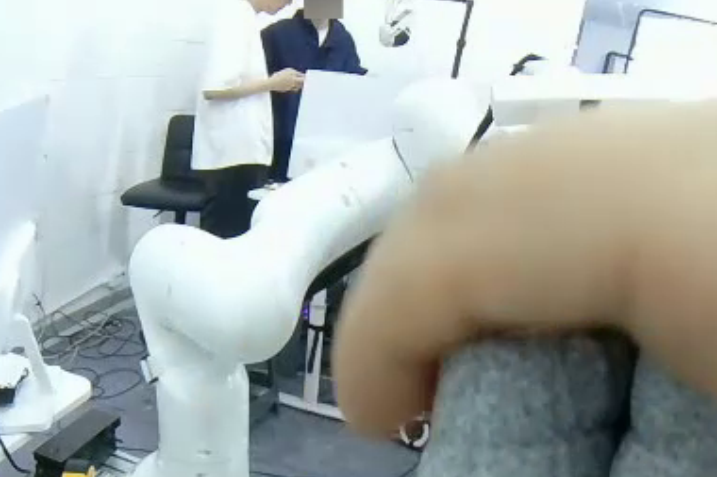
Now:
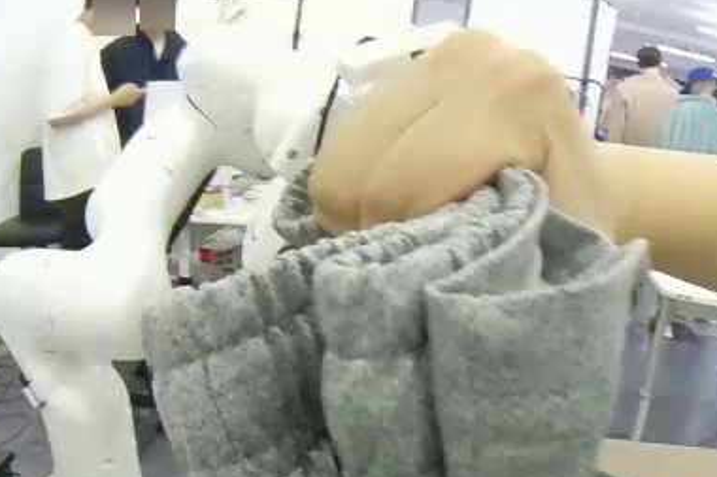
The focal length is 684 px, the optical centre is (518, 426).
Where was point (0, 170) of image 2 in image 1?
[148, 131]
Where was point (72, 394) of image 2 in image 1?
[188, 376]
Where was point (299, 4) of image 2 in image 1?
[466, 12]
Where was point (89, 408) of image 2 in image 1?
[205, 395]
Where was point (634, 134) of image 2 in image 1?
out of view
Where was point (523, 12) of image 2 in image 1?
[687, 48]
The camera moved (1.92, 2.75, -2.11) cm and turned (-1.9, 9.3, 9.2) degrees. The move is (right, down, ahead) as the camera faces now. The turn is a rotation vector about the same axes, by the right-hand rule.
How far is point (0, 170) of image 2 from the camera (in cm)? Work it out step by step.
In image 1: (148, 131)
Lens distortion: too large to triangulate
Depth by eye ≈ 245.4 cm
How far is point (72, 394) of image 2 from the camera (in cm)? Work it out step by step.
In image 1: (188, 376)
Lens distortion: too large to triangulate
Depth by eye ≈ 63.0 cm
